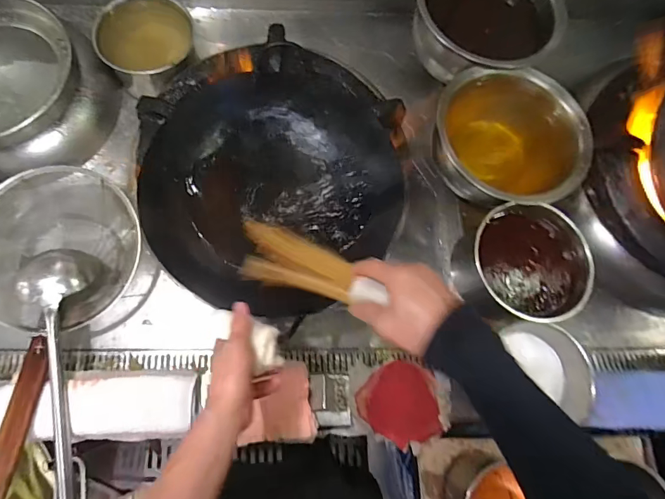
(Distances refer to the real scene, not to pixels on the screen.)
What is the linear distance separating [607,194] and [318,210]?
0.535 m

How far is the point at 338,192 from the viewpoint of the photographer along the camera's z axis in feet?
2.497

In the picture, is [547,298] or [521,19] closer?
[547,298]

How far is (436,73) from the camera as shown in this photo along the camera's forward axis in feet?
2.865

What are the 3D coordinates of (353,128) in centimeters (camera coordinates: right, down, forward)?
(3.8, -23.3, 77.8)

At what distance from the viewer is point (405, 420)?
71.4 cm

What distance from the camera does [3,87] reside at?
2.431 ft

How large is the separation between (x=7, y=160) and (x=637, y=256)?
3.942 ft

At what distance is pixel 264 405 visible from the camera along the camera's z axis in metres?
0.672

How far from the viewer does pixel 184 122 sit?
0.708m

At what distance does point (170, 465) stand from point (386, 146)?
0.597 meters

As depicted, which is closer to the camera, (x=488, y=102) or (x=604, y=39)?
(x=488, y=102)

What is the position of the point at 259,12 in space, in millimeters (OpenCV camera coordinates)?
(-177, -571, 945)

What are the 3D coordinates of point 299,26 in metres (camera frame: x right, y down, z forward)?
(-0.084, -0.545, 0.969)

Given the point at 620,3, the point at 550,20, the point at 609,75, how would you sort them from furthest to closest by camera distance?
1. the point at 620,3
2. the point at 609,75
3. the point at 550,20

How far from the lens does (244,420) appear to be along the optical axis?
1.606ft

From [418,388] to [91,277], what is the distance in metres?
0.604

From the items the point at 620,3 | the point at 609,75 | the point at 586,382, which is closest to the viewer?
the point at 586,382

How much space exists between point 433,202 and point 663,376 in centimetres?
51.2

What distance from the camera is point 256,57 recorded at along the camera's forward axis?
0.735 metres

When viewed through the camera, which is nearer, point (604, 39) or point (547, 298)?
point (547, 298)

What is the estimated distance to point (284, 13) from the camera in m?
0.969

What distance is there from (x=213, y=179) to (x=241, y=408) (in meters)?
0.426
